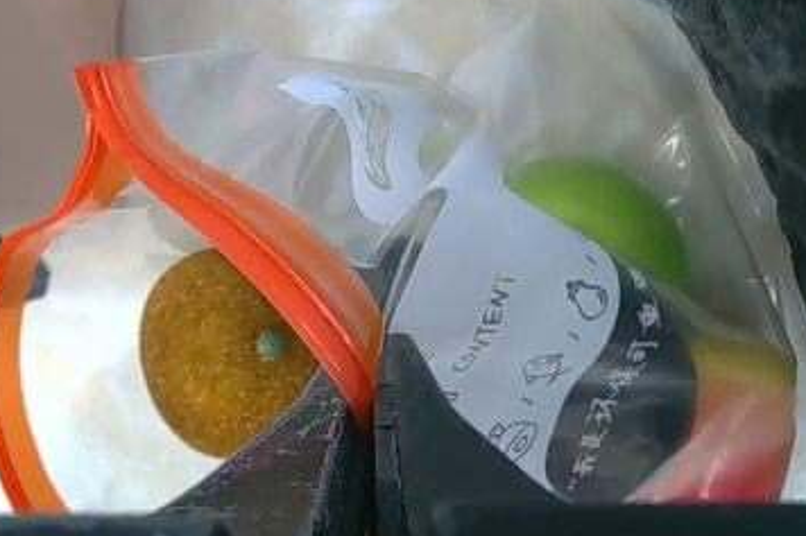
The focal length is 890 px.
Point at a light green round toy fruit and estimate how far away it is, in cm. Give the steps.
Pixel: (594, 195)
Edges: (537, 161), (686, 256)
Size in pixels = sqrt((686 - 537)^2 + (256 - 161)^2) = 177 px
Actual size: about 6.1 cm
Distance = focal length * actual size / size in pixels = 890 * 6.1 / 177 = 30.7 cm
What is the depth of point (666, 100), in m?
0.339
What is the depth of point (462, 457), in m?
0.090
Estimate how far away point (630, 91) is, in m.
0.343
